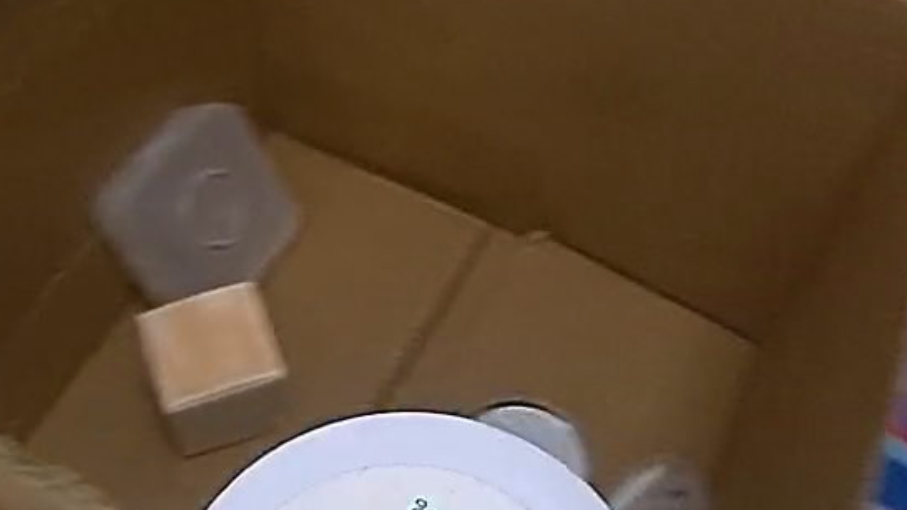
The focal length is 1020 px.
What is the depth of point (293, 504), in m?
0.115
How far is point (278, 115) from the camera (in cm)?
54.1
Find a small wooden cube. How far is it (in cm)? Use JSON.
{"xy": [218, 369], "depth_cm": 41.7}
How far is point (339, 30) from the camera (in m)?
0.470
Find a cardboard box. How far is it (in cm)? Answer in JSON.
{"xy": [615, 160], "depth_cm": 44.9}
